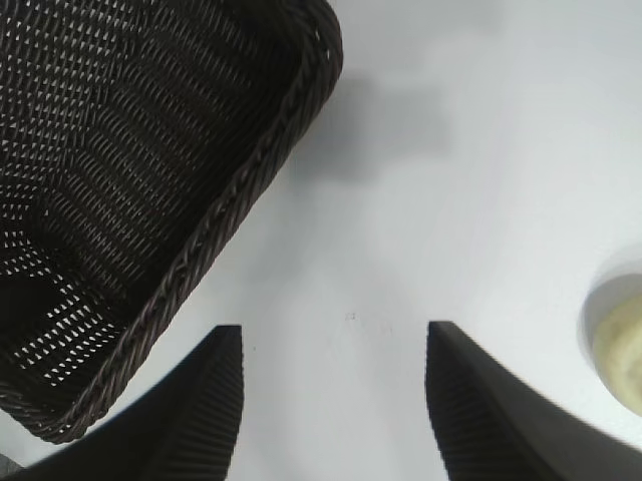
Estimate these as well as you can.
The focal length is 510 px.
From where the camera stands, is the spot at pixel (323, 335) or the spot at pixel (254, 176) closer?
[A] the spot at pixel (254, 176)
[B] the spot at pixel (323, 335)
A
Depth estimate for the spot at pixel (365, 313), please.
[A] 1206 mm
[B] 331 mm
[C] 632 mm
B
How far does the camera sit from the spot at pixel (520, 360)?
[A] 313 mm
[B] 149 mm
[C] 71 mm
A
